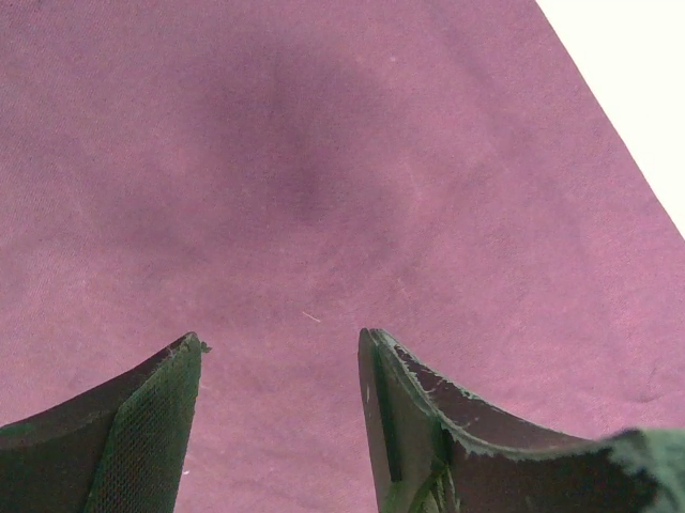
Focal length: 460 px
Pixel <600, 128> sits 0.23 m from the camera.
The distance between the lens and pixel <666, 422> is 0.28 m.
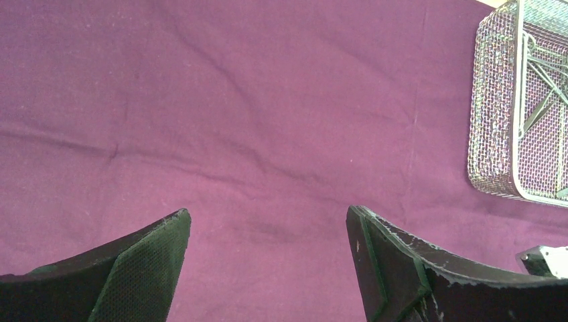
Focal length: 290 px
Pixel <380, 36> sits 0.35 m from the camera.
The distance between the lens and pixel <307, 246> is 0.30 m.
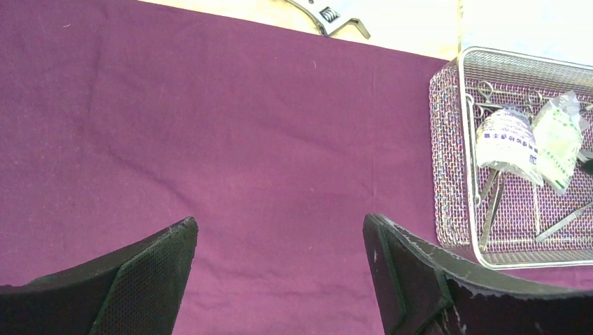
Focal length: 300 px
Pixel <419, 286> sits 0.09 m from the camera.
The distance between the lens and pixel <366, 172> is 0.36 m.
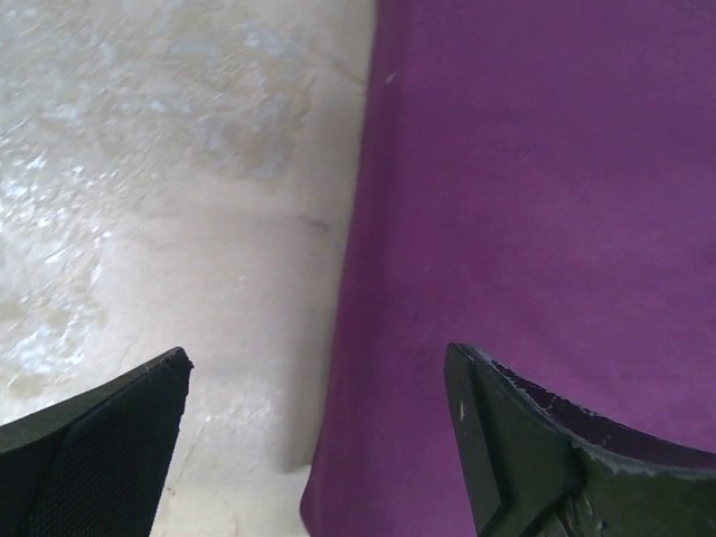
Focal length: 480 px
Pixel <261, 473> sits 0.27 m from the camera.
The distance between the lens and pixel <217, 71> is 0.23 m.
